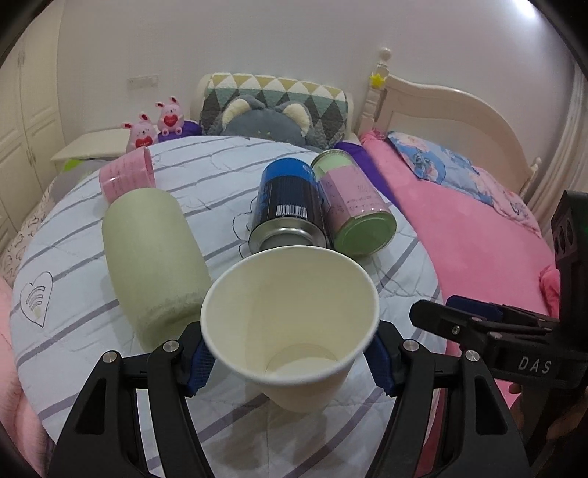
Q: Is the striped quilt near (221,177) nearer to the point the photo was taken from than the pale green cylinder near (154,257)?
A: no
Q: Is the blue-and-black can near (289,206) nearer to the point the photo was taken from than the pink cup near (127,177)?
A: yes
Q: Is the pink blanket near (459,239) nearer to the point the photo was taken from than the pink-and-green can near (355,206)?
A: no
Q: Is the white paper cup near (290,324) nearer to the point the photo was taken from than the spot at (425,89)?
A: yes
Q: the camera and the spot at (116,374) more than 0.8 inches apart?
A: yes
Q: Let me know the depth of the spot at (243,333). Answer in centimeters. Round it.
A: 11 centimeters
